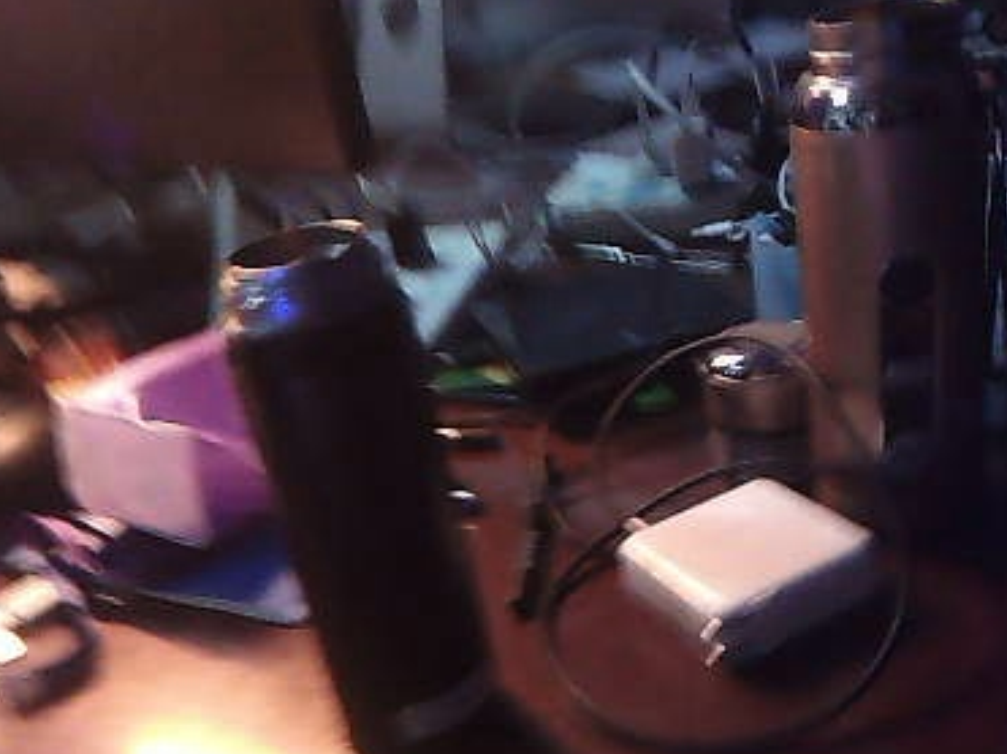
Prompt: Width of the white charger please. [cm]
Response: 8.8 cm

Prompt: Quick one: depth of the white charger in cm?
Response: 49.2 cm

